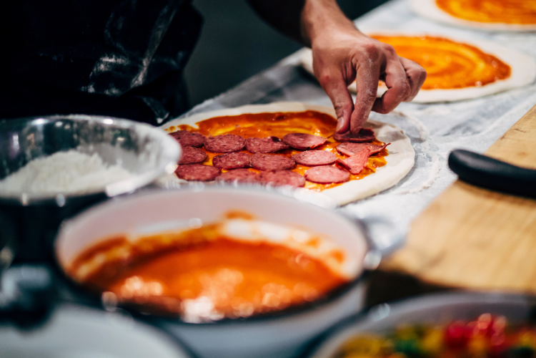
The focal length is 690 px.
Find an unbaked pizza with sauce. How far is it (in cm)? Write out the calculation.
Position in the image: (290, 150)
Endpoints: (164, 128), (412, 162)
Size in the image = sqrt((412 - 164)^2 + (162 - 128)^2) = 250 px
True size ≈ 30.9 cm
Depth = focal length * true size / size in the image = 690 * 30.9 / 250 = 85.3 cm
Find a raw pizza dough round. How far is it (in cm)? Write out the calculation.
Position in the image: (351, 187)
Endpoints: (166, 123), (409, 168)
Size in the image = sqrt((409 - 166)^2 + (168 - 123)^2) = 247 px
True size ≈ 29.1 cm
Depth = focal length * true size / size in the image = 690 * 29.1 / 247 = 81.3 cm
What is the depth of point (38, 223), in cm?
54.6
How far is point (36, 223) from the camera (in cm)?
54.6
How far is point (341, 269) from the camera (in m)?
0.550
